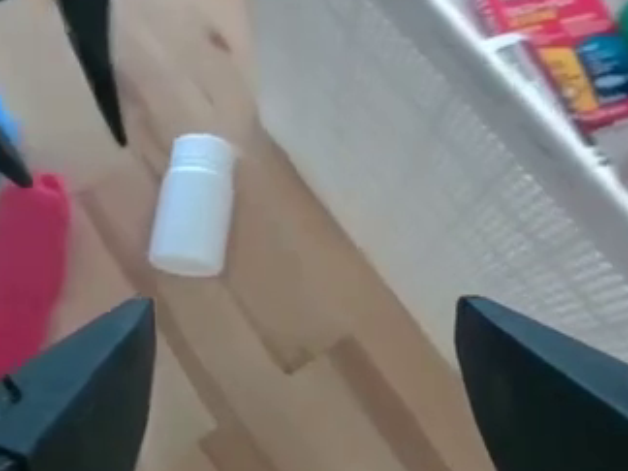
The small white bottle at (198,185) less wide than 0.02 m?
nope
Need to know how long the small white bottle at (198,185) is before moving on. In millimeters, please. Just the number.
81
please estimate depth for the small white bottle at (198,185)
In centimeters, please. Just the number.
34.5
